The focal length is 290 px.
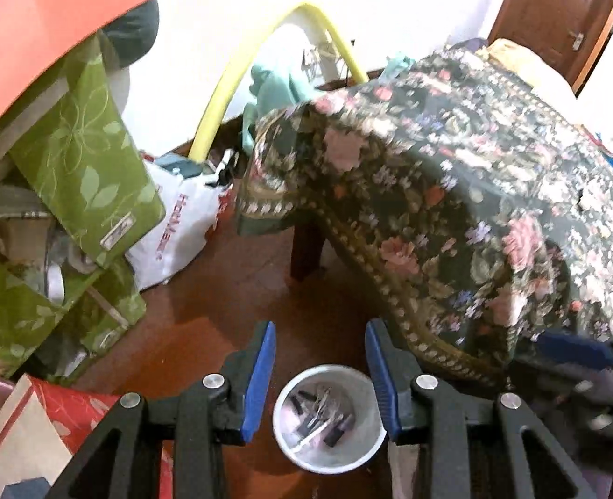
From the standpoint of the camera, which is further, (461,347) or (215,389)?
(461,347)

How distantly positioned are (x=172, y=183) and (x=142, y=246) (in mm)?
166

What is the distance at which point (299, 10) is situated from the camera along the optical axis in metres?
0.721

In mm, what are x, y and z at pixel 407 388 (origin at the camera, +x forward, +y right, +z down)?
(74, 30, 41)

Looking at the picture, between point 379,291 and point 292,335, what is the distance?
1.129 ft

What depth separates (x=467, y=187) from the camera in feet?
0.827

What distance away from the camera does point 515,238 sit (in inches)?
9.45

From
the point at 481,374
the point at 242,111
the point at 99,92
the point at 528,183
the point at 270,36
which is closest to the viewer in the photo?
the point at 99,92

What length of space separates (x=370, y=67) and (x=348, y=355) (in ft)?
4.535

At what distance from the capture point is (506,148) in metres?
0.334

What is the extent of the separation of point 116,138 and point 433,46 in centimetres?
209.2

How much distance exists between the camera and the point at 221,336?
2.075 feet

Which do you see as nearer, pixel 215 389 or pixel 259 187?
pixel 215 389

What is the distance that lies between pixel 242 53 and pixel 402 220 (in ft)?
2.481

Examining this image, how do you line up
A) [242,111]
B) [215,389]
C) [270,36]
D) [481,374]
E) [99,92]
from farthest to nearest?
[242,111]
[270,36]
[481,374]
[99,92]
[215,389]

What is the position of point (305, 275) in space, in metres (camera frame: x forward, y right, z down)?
(0.700, -0.004, 0.063)

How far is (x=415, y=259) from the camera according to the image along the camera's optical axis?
0.312 meters

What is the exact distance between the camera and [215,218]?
0.745 meters

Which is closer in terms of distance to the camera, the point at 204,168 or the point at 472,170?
the point at 472,170

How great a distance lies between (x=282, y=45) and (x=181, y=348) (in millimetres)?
985

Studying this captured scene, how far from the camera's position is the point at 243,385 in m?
0.078

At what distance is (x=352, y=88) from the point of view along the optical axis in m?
0.341

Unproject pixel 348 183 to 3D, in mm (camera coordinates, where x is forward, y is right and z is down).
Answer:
(336, 51, -80)
